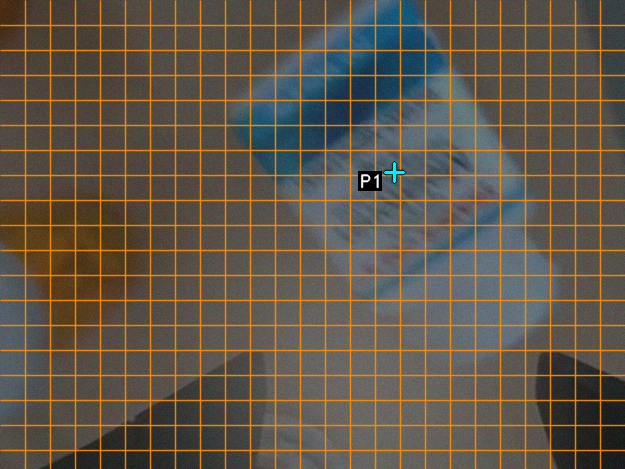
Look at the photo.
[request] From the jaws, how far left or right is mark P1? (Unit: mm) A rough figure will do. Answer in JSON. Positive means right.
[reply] {"right_mm": -2}
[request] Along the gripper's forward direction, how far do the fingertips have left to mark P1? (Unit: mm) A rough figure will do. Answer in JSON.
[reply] {"result_mm": 27}
